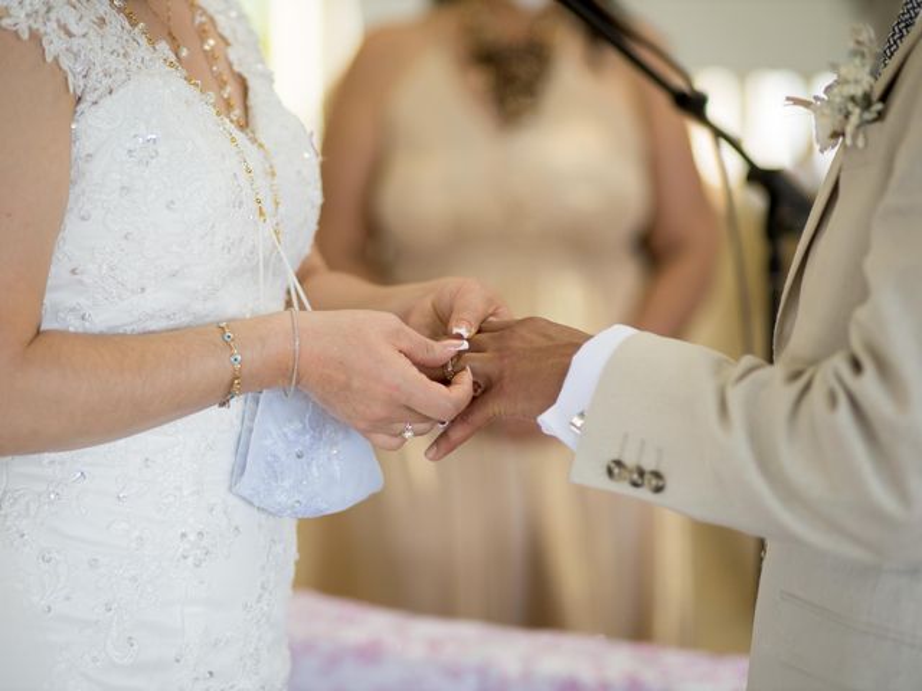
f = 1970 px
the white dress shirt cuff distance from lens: 1.29 meters
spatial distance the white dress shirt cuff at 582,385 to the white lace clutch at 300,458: 0.23 meters
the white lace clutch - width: 0.11 meters
